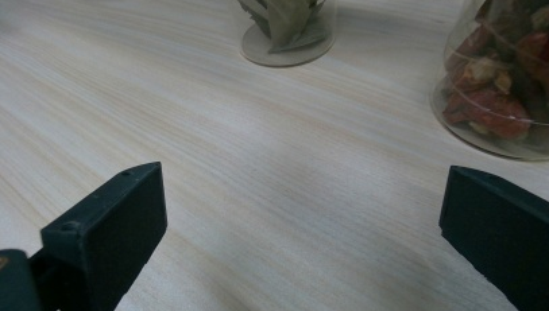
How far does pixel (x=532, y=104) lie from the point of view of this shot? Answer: Along the camera's viewing axis, pixel (x=532, y=104) is 10.8 cm out.
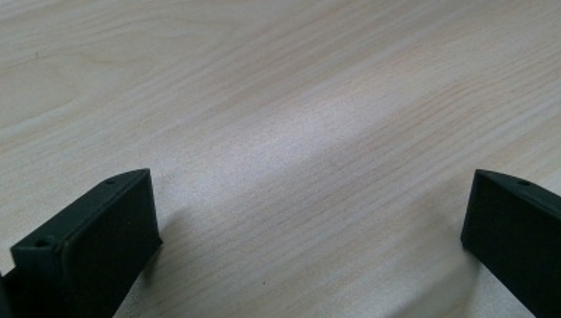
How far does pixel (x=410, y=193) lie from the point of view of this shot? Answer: Along the camera's viewing axis, pixel (x=410, y=193) is 10.4 cm out.
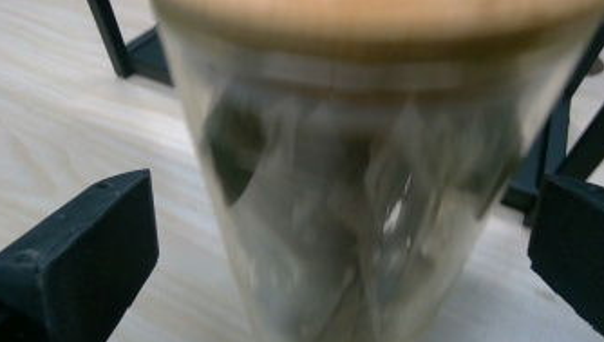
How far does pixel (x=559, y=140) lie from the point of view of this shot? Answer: Along the camera's viewing axis, pixel (x=559, y=140) is 21.3 cm out.
